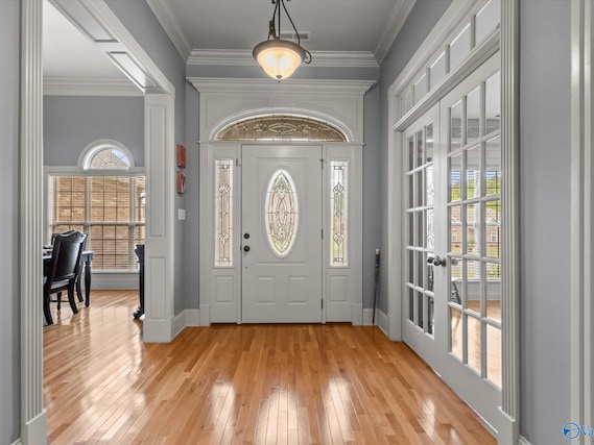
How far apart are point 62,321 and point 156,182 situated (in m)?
2.32

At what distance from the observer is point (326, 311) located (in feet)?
14.3

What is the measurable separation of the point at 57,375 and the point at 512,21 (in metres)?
3.78

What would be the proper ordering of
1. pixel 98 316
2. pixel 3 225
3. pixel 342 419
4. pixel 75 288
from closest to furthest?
1. pixel 3 225
2. pixel 342 419
3. pixel 98 316
4. pixel 75 288

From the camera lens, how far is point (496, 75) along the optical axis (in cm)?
209

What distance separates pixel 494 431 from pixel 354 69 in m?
3.82

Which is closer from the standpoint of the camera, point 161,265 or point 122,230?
point 161,265

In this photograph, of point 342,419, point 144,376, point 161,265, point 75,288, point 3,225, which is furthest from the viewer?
point 75,288

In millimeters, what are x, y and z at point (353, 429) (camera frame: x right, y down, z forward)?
(320, 1183, 2075)

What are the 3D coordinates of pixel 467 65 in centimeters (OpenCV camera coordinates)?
(106, -98, 228)

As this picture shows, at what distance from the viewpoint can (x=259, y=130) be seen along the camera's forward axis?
4.45 metres

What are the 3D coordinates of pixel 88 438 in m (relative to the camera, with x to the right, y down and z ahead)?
(-1.16, 1.20, 2.00)

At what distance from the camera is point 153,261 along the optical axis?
3.68 meters

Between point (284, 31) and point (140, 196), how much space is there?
3972 mm

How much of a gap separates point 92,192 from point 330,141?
4476 mm

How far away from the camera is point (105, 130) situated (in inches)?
241

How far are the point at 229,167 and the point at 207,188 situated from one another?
36 cm

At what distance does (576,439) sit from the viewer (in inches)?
52.6

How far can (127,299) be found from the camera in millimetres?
5602

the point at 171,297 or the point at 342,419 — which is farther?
the point at 171,297

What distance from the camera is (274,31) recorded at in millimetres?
2650

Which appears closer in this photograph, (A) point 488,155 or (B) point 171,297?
(A) point 488,155

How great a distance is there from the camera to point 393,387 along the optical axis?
104 inches
